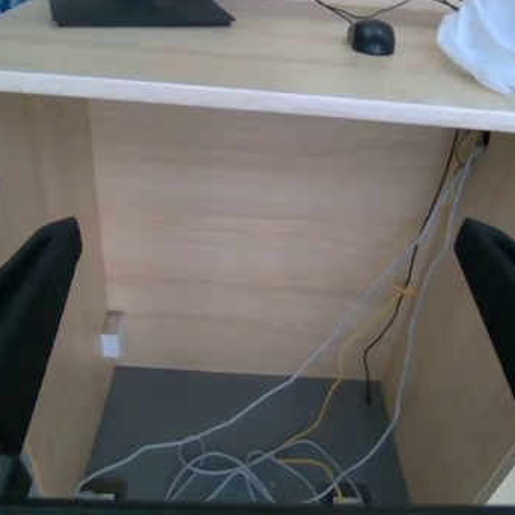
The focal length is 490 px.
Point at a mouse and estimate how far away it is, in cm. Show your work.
Position in the image: (371, 36)
Edge pixels: (347, 34), (394, 39)
Size in the image = √((394 - 347)² + (39 - 34)²) = 47 px
Actual size ≈ 5.5 cm
Depth = focal length · actual size / size in the image = 490 · 5.5 / 47 = 57.3 cm
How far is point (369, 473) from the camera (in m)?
1.142
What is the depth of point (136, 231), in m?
1.042
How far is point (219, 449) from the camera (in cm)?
116.1
